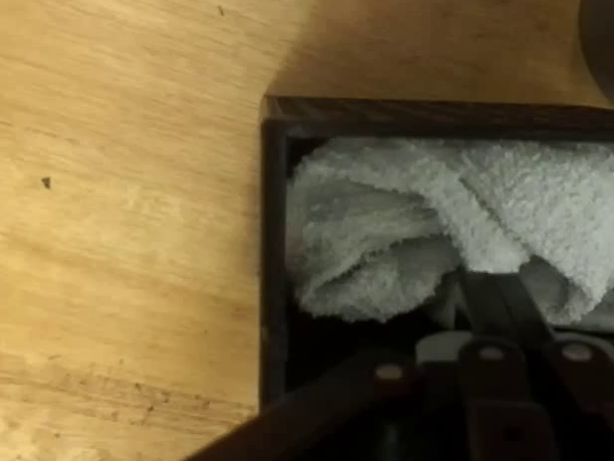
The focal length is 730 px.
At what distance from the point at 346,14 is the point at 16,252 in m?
0.161

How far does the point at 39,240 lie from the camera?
0.980 ft

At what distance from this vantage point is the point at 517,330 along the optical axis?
5.47 inches

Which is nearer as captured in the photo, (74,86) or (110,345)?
(74,86)

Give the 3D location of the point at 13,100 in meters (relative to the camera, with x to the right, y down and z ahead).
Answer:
(-0.111, -0.050, 0.285)

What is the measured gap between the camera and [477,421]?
0.324ft

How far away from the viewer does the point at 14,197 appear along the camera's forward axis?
0.294m

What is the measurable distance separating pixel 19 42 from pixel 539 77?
204mm

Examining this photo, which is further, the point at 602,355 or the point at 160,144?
the point at 160,144

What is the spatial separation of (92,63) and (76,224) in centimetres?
6.4

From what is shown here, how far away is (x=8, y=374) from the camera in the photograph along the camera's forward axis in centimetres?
31.0

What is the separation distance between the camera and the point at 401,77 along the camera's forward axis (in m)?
0.292

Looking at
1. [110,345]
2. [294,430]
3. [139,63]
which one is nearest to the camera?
[294,430]

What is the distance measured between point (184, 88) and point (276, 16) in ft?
0.148

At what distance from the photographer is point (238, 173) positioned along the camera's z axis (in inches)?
11.70

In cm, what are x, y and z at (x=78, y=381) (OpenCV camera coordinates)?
(-9.5, 6.3, 31.3)

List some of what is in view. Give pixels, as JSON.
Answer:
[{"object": "black box", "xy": [528, 119]}, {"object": "towel", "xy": [567, 197]}]

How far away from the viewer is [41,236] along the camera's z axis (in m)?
0.298
